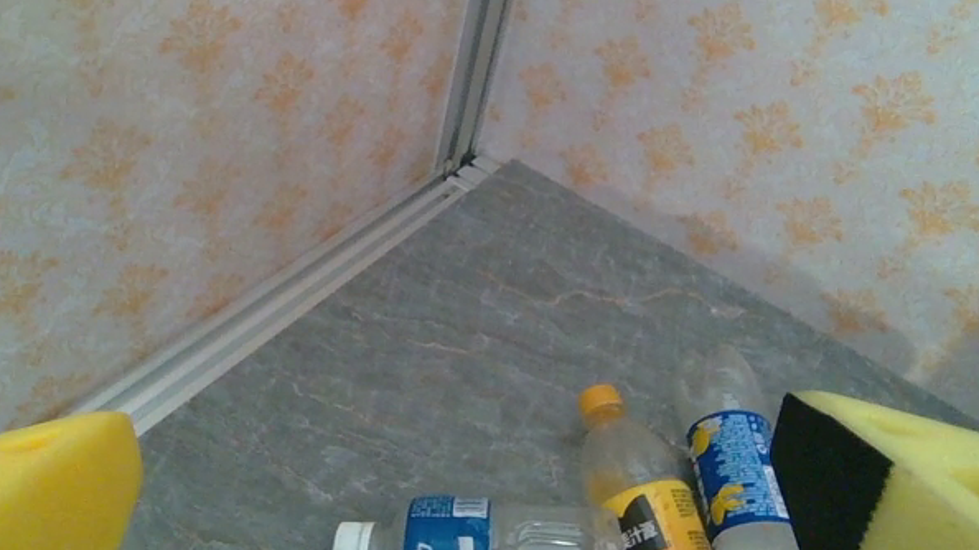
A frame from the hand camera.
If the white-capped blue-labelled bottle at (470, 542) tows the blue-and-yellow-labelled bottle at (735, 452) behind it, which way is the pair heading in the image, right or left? left
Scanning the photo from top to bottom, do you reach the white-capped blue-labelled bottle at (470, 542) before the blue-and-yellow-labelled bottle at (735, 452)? no
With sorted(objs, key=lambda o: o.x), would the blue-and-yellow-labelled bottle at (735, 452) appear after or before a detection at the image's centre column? after
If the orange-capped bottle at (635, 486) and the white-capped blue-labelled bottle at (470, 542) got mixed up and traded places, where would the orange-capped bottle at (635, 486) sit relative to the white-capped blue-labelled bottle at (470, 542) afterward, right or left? left
